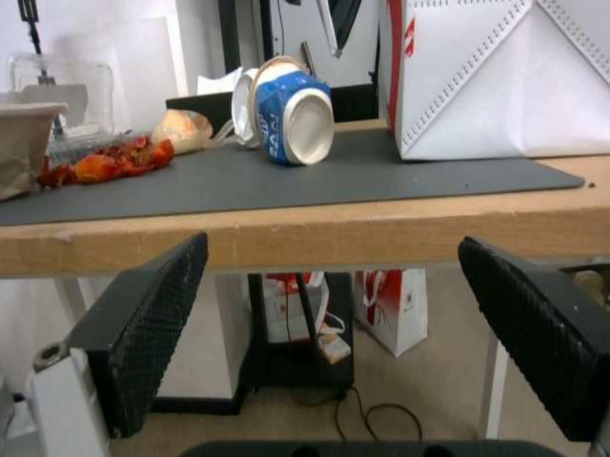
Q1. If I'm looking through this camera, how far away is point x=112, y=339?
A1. The camera sees point x=112, y=339 at a depth of 6.8 cm.

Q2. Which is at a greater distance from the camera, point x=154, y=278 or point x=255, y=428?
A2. Between point x=154, y=278 and point x=255, y=428, the greater distance from the camera belongs to point x=255, y=428.

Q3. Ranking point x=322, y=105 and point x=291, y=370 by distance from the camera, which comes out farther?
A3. Between point x=322, y=105 and point x=291, y=370, the greater distance from the camera belongs to point x=291, y=370.

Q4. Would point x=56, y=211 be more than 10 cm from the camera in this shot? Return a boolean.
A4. true

